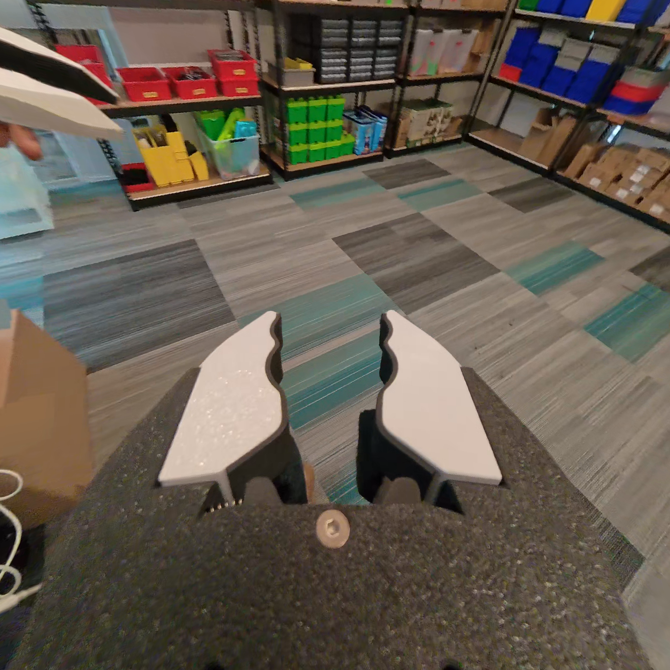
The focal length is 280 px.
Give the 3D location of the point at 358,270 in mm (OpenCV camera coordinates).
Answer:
(167, -448, 1965)

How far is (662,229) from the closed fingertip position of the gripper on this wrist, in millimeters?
3925

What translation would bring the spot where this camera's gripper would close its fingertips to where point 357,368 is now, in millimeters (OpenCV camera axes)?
(122, 186, 1334)

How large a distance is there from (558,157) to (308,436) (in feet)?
12.421

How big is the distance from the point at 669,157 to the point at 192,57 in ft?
13.367

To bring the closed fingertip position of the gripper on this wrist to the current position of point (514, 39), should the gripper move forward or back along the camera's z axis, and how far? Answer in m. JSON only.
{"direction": "forward", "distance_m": 2.806}

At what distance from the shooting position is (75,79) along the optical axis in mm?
181

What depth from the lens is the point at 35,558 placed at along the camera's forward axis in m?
0.945

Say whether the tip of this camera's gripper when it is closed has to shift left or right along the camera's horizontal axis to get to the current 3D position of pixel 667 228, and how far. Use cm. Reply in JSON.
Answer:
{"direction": "right", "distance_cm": 297.6}

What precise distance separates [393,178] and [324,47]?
3.871 ft

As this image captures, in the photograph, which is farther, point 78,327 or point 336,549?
point 78,327

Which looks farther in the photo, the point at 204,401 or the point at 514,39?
the point at 514,39

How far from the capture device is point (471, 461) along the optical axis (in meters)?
0.064

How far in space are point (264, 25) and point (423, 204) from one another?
2021 mm

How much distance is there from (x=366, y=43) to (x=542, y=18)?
5.981 ft

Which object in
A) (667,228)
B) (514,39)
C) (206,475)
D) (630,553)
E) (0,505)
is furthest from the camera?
(514,39)

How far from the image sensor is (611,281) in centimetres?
206.3

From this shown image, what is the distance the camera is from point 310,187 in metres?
2.691

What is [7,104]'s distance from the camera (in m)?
0.139

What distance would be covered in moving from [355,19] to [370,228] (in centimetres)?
156.6

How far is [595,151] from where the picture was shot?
276.7 cm

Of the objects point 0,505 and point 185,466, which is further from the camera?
point 0,505

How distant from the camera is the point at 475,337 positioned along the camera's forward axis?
64.93 inches

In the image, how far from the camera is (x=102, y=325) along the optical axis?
61.12 inches

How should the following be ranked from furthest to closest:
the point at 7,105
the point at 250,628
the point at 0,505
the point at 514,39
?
the point at 514,39 > the point at 0,505 > the point at 7,105 > the point at 250,628

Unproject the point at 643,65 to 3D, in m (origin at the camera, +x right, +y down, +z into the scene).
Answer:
(2.679, -2.339, 2.442)

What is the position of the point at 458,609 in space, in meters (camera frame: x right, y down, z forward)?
(0.018, 0.040, 0.041)
